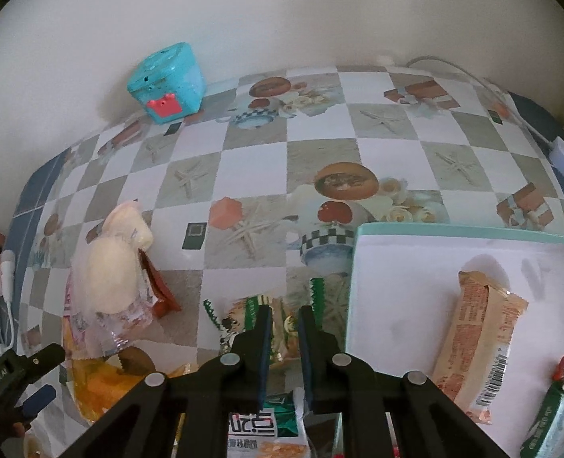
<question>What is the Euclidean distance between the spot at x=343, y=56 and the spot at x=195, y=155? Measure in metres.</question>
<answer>approximately 0.239 metres</answer>
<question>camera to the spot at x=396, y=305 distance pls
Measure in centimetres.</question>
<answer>approximately 14.5 centimetres</answer>
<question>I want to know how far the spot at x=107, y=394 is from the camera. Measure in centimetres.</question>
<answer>approximately 10.1 centimetres</answer>
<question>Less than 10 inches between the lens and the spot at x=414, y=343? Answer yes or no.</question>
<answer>yes</answer>
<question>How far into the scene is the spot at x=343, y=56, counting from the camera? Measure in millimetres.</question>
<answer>approximately 270 millimetres</answer>
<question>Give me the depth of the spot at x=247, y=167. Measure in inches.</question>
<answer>approximately 8.6 inches</answer>
